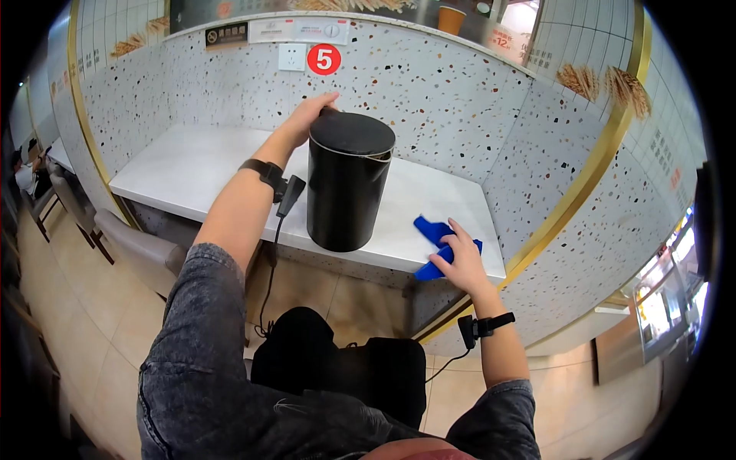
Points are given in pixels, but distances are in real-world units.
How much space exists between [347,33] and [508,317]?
75.6 cm

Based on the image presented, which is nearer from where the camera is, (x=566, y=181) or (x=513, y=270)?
(x=566, y=181)

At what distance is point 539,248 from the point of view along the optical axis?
0.393 meters

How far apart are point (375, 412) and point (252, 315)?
89.1 cm

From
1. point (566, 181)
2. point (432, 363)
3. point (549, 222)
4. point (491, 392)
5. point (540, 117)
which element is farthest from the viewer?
point (432, 363)

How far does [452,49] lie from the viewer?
449mm

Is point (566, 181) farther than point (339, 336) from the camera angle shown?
No

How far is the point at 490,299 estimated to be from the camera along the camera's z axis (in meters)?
0.381

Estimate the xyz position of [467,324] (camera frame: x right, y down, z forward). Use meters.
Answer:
(0.227, 0.199, 0.407)

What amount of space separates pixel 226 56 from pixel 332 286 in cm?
122.3

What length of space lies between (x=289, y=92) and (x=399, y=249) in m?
0.574

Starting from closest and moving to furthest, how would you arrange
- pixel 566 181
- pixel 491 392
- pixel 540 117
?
pixel 491 392
pixel 566 181
pixel 540 117

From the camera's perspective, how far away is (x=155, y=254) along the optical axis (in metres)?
0.393

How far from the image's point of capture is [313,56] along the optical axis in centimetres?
53.4

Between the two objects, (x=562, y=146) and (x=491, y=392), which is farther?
(x=562, y=146)

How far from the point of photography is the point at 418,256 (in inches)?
18.76

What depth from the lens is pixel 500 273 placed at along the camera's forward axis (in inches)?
18.53

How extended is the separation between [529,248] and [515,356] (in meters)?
0.235

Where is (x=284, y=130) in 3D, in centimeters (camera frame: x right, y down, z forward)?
(-11.1, -15.1, 34.4)

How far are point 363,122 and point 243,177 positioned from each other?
0.199 m

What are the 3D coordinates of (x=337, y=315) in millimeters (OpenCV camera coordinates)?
(-90, 467, 1161)

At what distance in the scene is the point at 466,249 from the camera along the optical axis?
442mm

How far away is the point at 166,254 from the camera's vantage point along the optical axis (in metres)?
0.401
